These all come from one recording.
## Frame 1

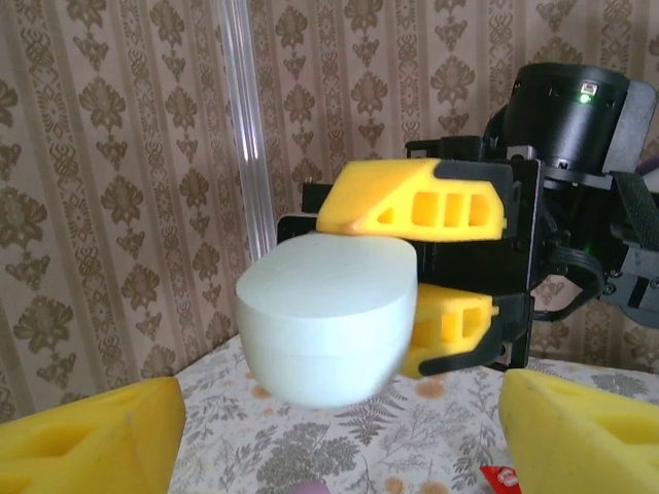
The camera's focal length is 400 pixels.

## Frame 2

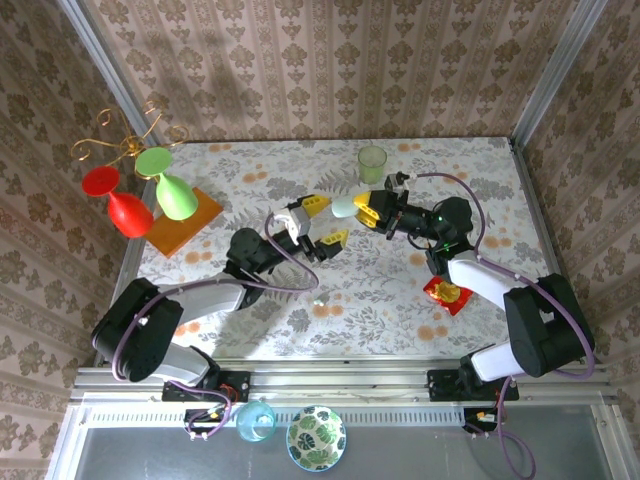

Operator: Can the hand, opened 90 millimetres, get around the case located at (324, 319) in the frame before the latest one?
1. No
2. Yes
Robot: 2
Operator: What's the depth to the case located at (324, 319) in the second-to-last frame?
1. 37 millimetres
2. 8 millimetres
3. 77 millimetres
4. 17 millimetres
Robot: 3
